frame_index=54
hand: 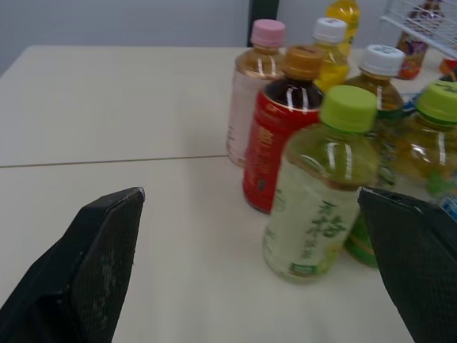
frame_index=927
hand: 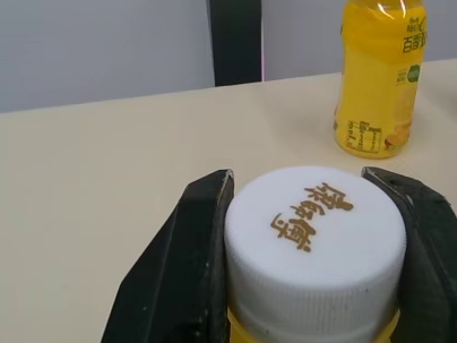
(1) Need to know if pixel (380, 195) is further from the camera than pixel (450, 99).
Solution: No.
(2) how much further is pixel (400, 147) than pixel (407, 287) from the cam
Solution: 0.286 m.
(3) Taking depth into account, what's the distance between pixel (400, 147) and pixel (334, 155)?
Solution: 0.055 m.
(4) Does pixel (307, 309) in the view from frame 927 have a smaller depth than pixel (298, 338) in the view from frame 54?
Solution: Yes.
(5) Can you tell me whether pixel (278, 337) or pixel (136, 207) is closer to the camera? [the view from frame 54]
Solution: Pixel (136, 207).
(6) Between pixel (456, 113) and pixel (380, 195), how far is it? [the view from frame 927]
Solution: 0.378 m.
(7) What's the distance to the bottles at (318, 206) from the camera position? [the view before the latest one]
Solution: 0.203 m.
